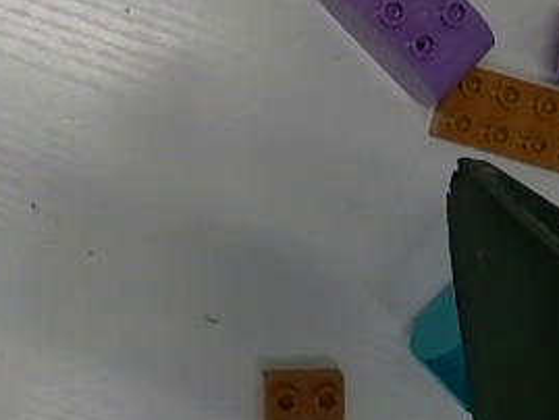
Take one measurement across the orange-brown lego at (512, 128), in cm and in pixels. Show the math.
Real span ≈ 3.0 cm
Edges: (505, 154), (525, 83)
Span in pixels = sqrt((525 - 505)^2 + (154 - 83)^2) = 74 px
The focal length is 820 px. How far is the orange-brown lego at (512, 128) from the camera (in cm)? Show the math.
Distance from the camera = focal length * real span / span in pixels = 820 * 3.0 / 74 = 33.2 cm
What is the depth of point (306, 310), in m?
0.324
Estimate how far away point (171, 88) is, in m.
0.319
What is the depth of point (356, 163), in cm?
32.5
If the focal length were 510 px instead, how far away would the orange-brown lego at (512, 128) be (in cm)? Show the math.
Distance from the camera = focal length * real span / span in pixels = 510 * 3.0 / 74 = 20.7 cm
